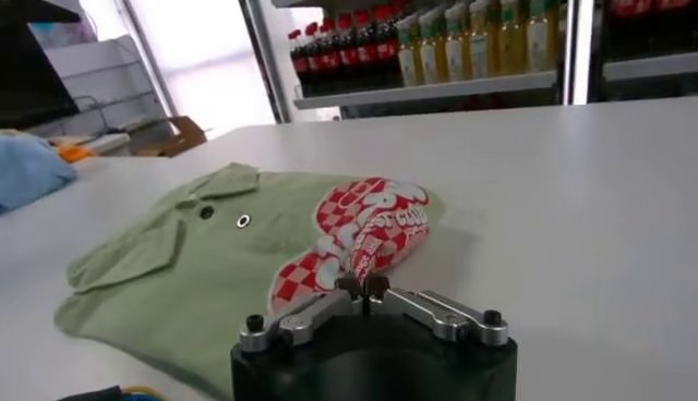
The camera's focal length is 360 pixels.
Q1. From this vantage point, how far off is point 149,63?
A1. 278.3 cm

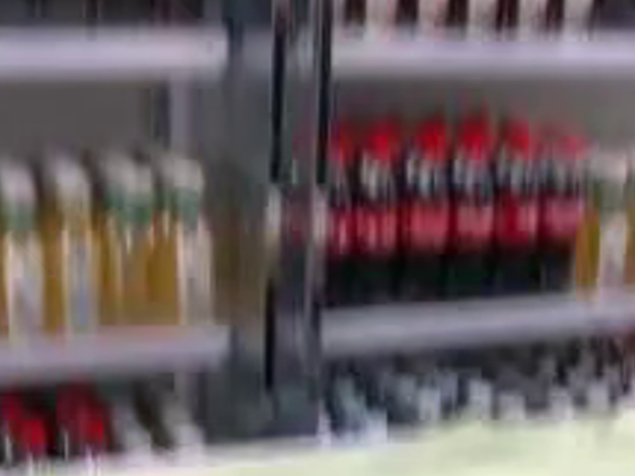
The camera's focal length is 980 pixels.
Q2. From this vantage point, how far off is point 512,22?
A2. 127.1 cm

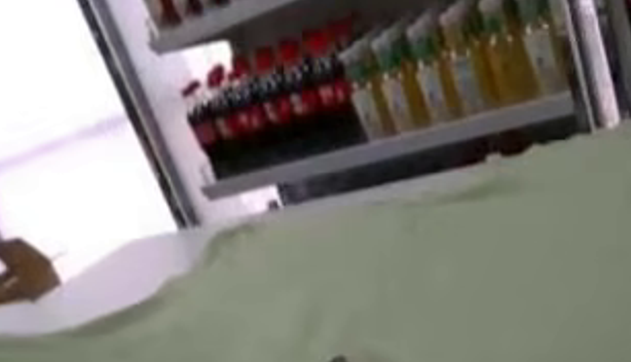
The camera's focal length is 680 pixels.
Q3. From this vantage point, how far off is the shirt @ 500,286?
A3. 47.2 cm

